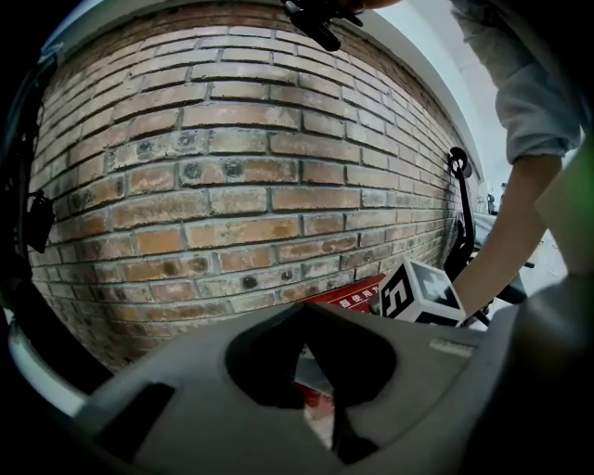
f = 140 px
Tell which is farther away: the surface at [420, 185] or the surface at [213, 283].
surface at [420, 185]
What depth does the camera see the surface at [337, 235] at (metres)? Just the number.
0.356
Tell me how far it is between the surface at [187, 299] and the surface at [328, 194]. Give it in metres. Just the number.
0.409
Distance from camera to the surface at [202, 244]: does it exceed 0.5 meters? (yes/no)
No
